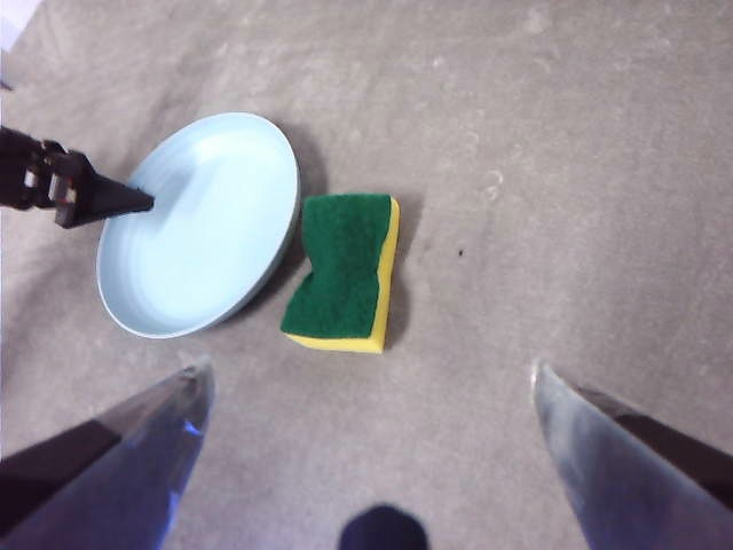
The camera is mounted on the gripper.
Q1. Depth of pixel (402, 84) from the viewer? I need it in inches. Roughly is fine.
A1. 16 inches

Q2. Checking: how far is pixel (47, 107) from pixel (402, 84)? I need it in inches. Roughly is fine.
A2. 19 inches

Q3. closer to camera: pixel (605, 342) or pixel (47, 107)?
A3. pixel (605, 342)

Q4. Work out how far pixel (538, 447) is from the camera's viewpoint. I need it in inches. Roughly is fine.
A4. 3 inches

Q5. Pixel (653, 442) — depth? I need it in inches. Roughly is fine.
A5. 3 inches

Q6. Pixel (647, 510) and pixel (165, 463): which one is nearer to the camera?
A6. pixel (647, 510)

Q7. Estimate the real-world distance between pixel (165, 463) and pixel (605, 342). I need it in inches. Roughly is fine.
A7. 10 inches

